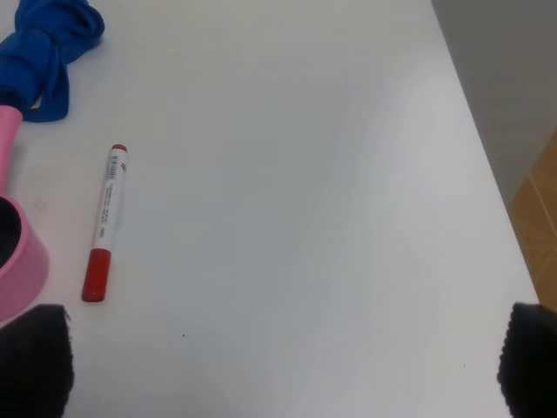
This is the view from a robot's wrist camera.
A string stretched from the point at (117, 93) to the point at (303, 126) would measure 7.3 in.
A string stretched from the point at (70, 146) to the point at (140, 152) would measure 2.5 in.
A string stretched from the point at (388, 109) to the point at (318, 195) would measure 5.0 in.
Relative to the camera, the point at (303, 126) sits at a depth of 19.4 in.
